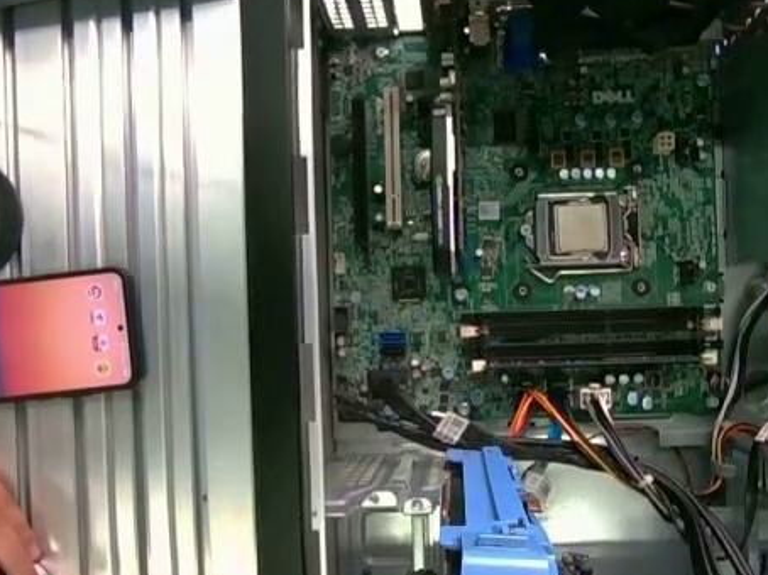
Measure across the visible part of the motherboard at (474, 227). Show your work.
Physical span ~ 24.5 cm
Edge pixels: (330, 231), (717, 222)
Span in the image = sqrt((717 - 330)**2 + (231 - 222)**2) = 387 px
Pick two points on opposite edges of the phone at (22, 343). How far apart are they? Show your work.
Physical span ~ 7.8 cm
Edge pixels: (15, 279), (29, 398)
Span in the image = sqrt((29 - 15)**2 + (398 - 279)**2) = 120 px
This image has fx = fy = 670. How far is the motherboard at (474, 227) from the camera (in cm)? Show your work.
Distance from the camera = focal length * physical span / span in the image = 670 * 24.5 / 387 = 42.4 cm
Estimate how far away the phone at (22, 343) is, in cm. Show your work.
Distance from the camera = focal length * physical span / span in the image = 670 * 7.8 / 120 = 43.5 cm
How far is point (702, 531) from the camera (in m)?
0.35
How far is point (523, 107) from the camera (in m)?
0.42
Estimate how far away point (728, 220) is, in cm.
42.6
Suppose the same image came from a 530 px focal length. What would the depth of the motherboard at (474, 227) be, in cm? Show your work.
Distance from the camera = focal length * physical span / span in the image = 530 * 24.5 / 387 = 33.6 cm
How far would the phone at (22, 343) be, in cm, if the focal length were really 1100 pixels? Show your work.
Distance from the camera = focal length * physical span / span in the image = 1100 * 7.8 / 120 = 71.5 cm
